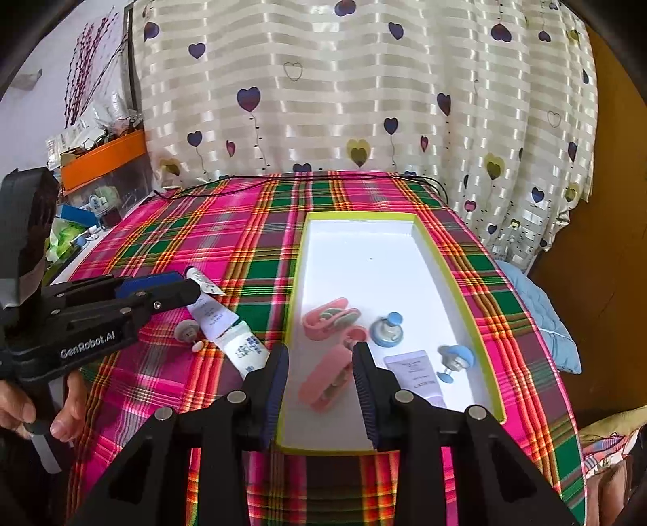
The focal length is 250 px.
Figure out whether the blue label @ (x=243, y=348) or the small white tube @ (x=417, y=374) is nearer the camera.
the small white tube

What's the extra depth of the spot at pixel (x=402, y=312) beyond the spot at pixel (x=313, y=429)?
approximately 7.8 cm

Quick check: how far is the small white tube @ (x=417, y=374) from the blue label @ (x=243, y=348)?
approximately 14.3 cm

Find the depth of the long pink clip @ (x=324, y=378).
approximately 15.6 cm

